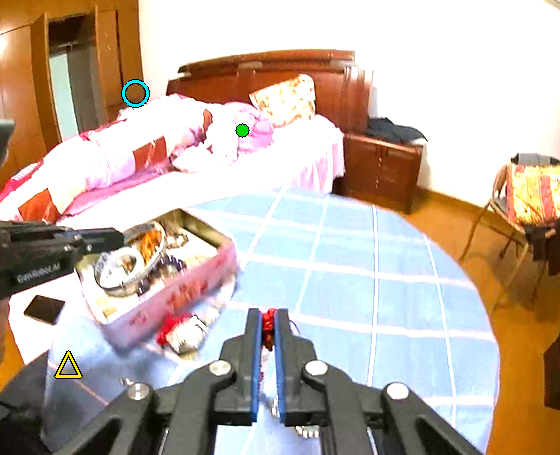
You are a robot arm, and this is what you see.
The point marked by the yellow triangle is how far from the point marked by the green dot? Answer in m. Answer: 1.23 meters
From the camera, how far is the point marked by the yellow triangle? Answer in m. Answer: 0.19 meters
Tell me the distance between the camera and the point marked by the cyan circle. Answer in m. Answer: 2.61 meters
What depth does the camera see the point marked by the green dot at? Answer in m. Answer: 1.24 meters
